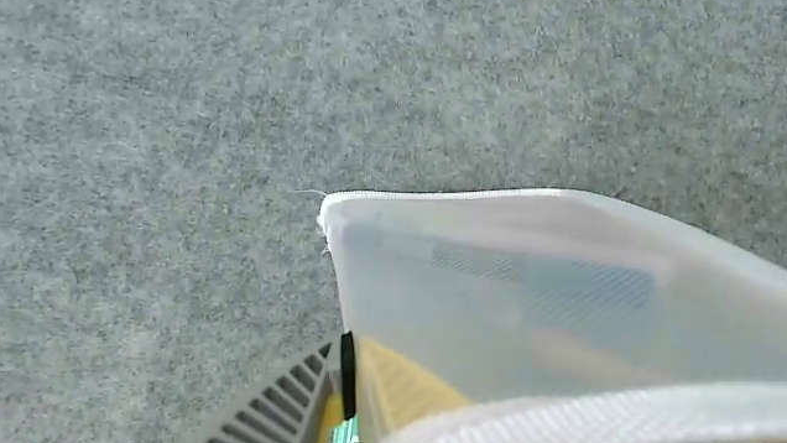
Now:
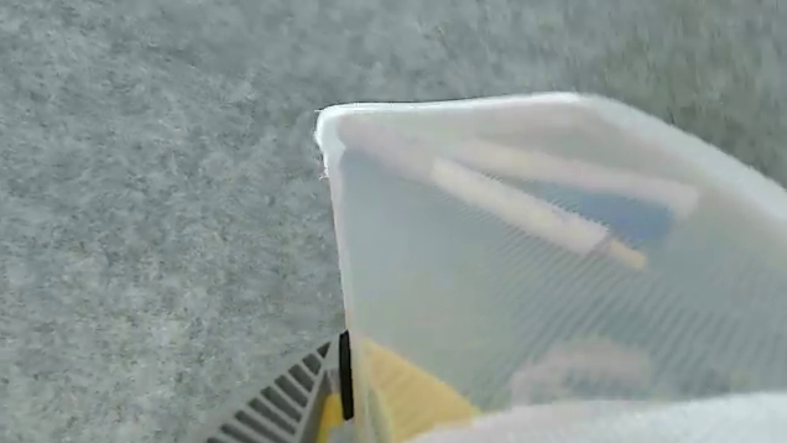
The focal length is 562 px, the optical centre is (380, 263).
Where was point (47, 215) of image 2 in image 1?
[16, 238]
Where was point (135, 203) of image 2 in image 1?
[100, 220]
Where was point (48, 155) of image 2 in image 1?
[16, 181]
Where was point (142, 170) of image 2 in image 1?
[106, 188]
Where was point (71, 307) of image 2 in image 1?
[41, 326]
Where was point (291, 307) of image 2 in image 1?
[256, 309]
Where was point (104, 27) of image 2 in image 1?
[64, 61]
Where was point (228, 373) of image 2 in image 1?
[200, 380]
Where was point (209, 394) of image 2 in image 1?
[182, 402]
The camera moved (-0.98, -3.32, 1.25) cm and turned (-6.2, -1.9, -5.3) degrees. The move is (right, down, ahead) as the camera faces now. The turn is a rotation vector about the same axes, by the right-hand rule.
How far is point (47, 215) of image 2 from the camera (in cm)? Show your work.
In image 1: (16, 238)
Lens distortion: small
With the camera's turn undone = (16, 238) rotated by (6.2, 1.9, 5.3) degrees = (44, 145)
Shift in y = 145 − 215 = -70 px
Pixels from centre = 145 − 263 = -118 px
Depth = (focal length × move down − pixels from centre × move ahead) ÷ shift = (562 × (-3.32) − (-118) × 1.25) ÷ (-70) = (-1865.84 − (-147.5)) ÷ (-70) = -1718.34 ÷ (-70) = 24.5 cm
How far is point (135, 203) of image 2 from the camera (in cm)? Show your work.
In image 1: (100, 220)
Lens distortion: small
With the camera's turn undone = (100, 220) rotated by (6.2, 1.9, 5.3) degrees = (126, 134)
Shift in y = 134 − 203 = -69 px
Pixels from centre = 134 − 263 = -129 px
Depth = (focal length × move down − pixels from centre × move ahead) ÷ shift = (562 × (-3.32) − (-129) × 1.25) ÷ (-69) = (-1865.84 − (-161.25)) ÷ (-69) = -1704.59 ÷ (-69) = 24.7 cm
